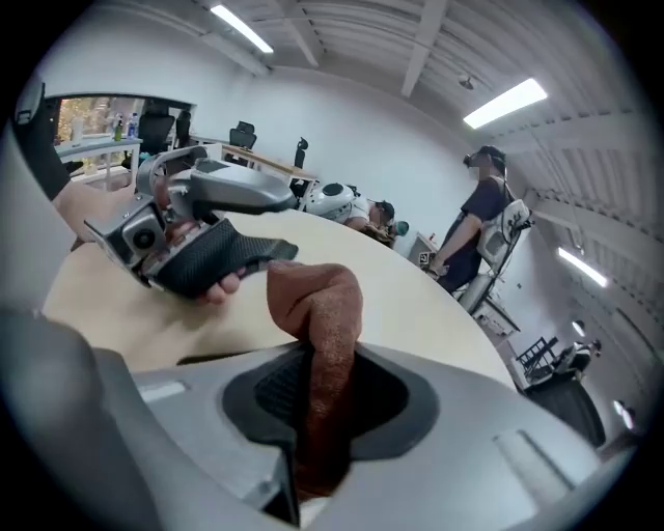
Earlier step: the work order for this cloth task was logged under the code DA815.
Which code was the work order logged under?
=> DA815
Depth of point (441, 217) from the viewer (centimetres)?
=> Roughly 260.4 centimeters.
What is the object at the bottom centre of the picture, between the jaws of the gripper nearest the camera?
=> It is a reddish-brown cloth.
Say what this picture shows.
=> A wide-angle view from a gripper holding a brown cloth at a pale table, with a second hand-held gripper on the left and people in the room behind.
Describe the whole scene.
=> A gripper in the foreground holds a brown cloth over a light-coloured table, and a hand works a second gripper on the left. Behind them, a person in dark clothes and headgear stands on the right and another person is further back. The room has white walls, desks, chairs and bright ceiling lights.
